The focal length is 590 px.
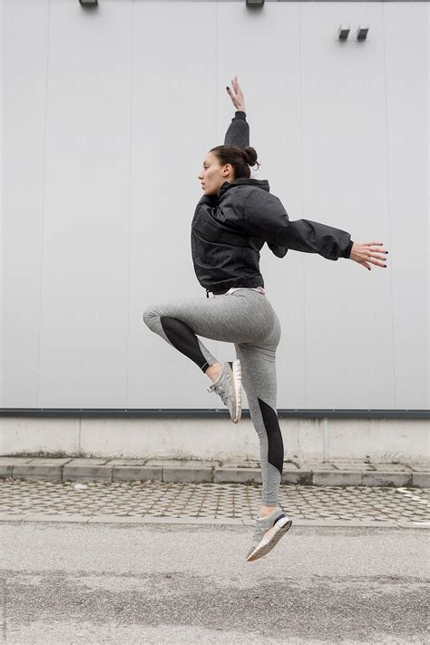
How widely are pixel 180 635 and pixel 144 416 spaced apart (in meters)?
6.31

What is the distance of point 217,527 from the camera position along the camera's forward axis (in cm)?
552

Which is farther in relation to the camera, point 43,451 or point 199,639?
point 43,451

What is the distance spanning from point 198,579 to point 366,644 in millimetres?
1317

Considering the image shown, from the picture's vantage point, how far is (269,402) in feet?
11.4

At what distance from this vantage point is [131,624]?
3016 millimetres

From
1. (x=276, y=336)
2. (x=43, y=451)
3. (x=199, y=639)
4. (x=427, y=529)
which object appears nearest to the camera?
(x=199, y=639)

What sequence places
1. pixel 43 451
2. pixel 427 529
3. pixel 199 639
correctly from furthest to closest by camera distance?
pixel 43 451 → pixel 427 529 → pixel 199 639

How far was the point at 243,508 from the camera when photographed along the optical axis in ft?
21.3

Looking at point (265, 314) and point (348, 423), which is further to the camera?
point (348, 423)

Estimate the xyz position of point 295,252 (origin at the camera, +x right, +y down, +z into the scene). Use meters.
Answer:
(1.26, -1.10, 9.34)

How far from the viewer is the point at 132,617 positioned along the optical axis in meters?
3.12

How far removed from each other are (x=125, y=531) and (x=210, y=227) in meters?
3.26

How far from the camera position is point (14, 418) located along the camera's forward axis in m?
9.23

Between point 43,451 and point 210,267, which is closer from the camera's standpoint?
point 210,267

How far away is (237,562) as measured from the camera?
427 centimetres

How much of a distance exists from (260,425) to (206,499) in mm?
3839

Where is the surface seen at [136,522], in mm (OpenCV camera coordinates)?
(-747, 1908, 5660)

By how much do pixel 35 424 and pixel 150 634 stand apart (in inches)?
267

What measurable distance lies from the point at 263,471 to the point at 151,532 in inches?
85.6

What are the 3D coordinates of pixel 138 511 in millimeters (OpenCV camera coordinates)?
(-807, 1987, 6262)

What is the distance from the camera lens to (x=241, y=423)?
914 centimetres

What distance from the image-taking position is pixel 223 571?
403 cm
